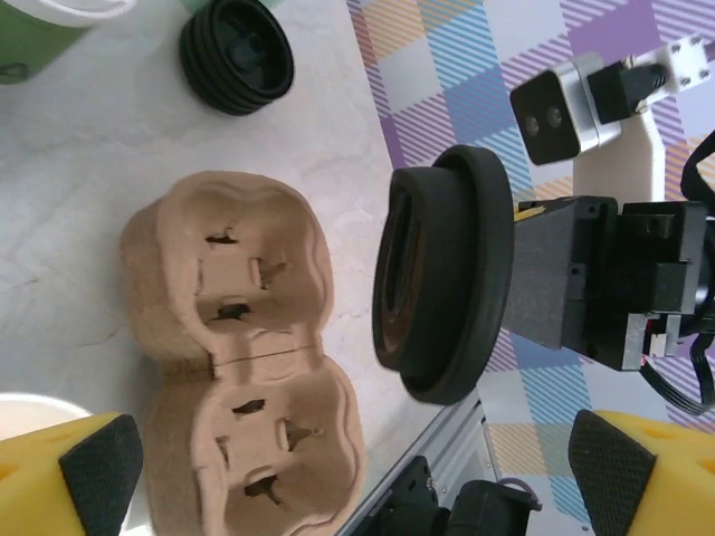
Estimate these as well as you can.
Q1. Looking at this photo, what's the depth of the surface at [76, 22], in metres? Number only.
A1. 0.20

Q2. dist the round black plastic lid located at [441, 290] to the surface at [318, 507], in metres? Number only.
A2. 0.19

Q3. Can you tell me whether the surface at [304, 411] or the round black plastic lid located at [441, 290] is closer to the camera?
A3. round black plastic lid located at [441, 290]

Q4. Would the surface at [70, 413] be farther from the viewpoint than the surface at [318, 507]? True or false?
A4. False.

